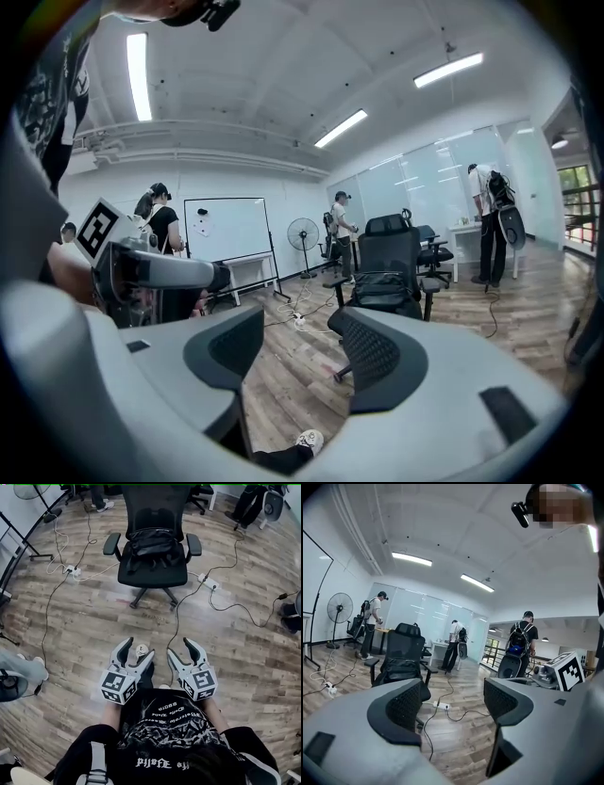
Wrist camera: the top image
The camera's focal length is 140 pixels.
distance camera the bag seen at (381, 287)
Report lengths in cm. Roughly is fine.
80 cm
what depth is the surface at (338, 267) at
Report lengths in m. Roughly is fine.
3.60 m
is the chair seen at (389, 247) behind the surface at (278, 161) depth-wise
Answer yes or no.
no
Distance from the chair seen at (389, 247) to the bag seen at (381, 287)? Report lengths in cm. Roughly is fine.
40 cm
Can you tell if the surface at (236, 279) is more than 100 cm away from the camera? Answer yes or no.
yes
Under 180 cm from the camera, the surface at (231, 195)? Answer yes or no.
no
